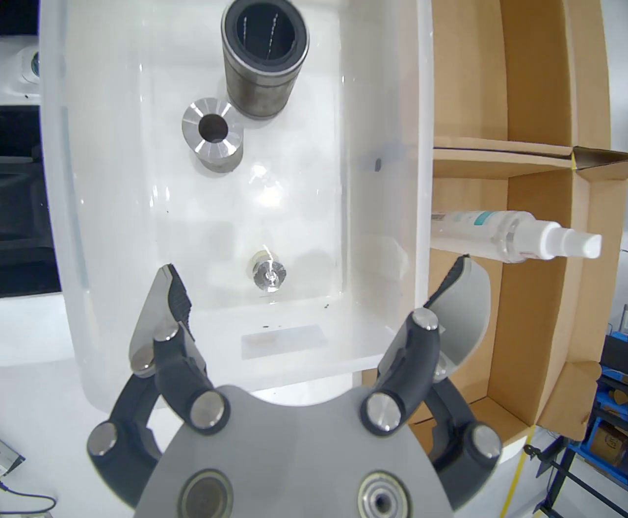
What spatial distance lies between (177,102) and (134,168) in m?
0.062

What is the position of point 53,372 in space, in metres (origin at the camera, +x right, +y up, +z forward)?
(-0.222, -0.109, 0.186)

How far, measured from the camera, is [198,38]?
0.579 ft

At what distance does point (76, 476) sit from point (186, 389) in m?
0.311

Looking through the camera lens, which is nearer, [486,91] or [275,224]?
[275,224]

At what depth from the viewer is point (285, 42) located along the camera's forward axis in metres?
0.138

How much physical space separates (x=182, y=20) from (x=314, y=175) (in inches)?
6.29

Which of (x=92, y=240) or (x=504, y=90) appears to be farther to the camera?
(x=504, y=90)

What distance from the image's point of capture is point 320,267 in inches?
9.05

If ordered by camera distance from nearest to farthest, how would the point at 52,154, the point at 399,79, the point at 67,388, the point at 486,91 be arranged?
1. the point at 52,154
2. the point at 399,79
3. the point at 67,388
4. the point at 486,91

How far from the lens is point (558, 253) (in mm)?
140

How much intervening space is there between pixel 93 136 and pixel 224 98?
10.2cm

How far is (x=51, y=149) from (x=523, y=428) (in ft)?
1.648

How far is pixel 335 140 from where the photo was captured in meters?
0.215

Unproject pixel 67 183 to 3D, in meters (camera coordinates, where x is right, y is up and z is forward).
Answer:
(-0.112, 0.030, 0.103)

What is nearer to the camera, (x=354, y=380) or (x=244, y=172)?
(x=244, y=172)

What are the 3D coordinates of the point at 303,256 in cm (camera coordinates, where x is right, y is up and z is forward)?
(-0.4, -0.8, 22.4)

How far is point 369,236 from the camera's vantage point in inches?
7.67

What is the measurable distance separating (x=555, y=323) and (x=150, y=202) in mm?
427

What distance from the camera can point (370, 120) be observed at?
176 mm

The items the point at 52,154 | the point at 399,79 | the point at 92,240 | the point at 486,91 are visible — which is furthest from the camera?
the point at 486,91

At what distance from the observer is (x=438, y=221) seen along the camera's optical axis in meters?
0.224

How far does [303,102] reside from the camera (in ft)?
0.669
